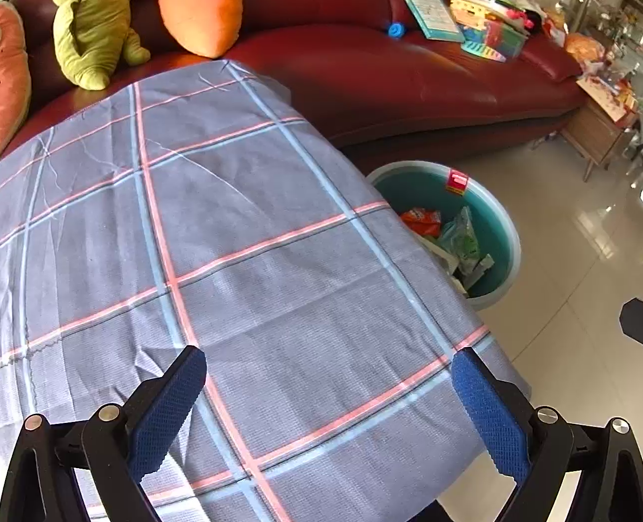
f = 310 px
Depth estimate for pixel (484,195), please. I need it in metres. 0.404 m
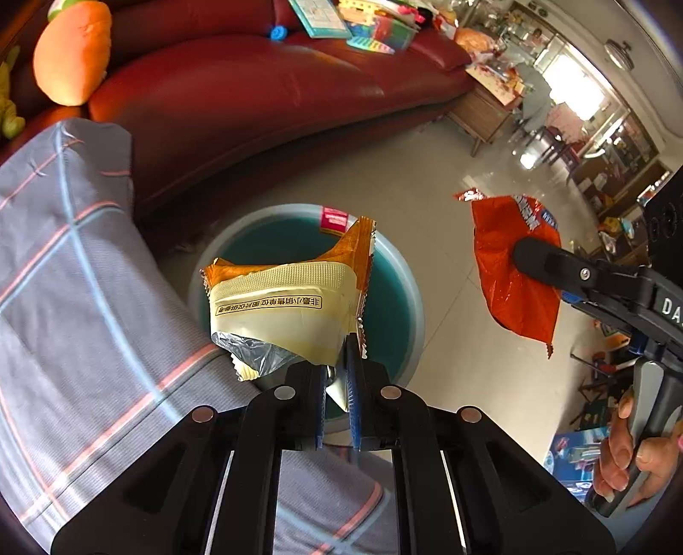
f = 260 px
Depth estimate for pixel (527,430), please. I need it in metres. 0.732 m
